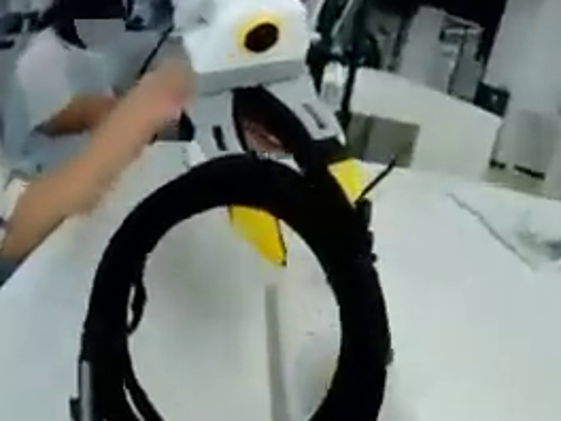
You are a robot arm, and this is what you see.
[request] Of the point at <283, 88> and the point at <162, 354>, which lies nearer to the camera? Return JSON.
[reply] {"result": "point at <162, 354>"}
[request] How far does the point at <511, 371> lie from the point of view of this shot (m)? Return JSON.
[reply] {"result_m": 0.252}
[request] Depth ordering question: the point at <105, 366> in front of the point at <538, 5> relative to the camera? Return JSON.
[reply] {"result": true}
[request] Distance of the point at <168, 349> from the lens (m)? Return JSON.
[reply] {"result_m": 0.252}
[request] how far away is the point at <283, 88> from the point at <168, 349>
Give it in m. Return JSON.
[reply] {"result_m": 0.184}
[request] What distance separates the point at <319, 413> from the camera (m)? Return JSON.
[reply] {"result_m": 0.112}
